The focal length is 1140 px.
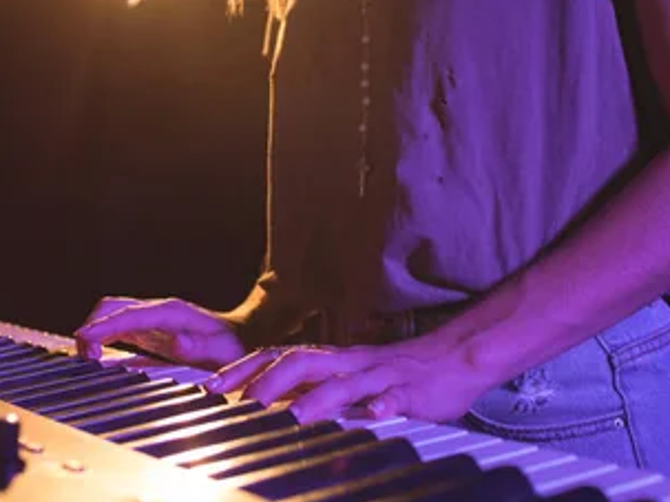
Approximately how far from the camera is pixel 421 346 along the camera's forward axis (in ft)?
3.13

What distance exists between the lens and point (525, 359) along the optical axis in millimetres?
969

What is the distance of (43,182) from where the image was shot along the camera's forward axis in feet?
11.5

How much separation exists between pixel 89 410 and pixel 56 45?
2796 millimetres

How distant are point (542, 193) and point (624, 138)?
0.32 ft

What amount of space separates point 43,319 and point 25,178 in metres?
0.45

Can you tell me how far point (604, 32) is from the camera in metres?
1.13

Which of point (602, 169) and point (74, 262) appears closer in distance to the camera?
point (602, 169)

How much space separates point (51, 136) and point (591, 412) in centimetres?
274

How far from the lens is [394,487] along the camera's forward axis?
624mm

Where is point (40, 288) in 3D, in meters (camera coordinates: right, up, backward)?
(-0.91, -0.12, -3.48)

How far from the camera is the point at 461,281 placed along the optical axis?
114 centimetres

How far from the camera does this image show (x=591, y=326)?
989 millimetres

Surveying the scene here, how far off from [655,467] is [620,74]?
0.38 m

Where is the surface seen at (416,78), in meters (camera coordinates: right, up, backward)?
(0.09, 0.18, -1.20)

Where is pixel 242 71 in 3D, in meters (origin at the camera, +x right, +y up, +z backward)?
(-0.27, 0.52, -3.24)

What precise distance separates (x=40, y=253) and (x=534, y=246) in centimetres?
261

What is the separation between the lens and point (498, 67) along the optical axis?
3.77 feet

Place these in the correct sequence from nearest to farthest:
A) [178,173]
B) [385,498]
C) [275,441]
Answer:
[385,498]
[275,441]
[178,173]

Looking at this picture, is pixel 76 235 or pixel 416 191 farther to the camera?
pixel 76 235

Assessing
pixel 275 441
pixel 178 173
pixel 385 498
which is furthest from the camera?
pixel 178 173

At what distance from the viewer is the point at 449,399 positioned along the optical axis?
92cm

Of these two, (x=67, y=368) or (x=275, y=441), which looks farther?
(x=67, y=368)
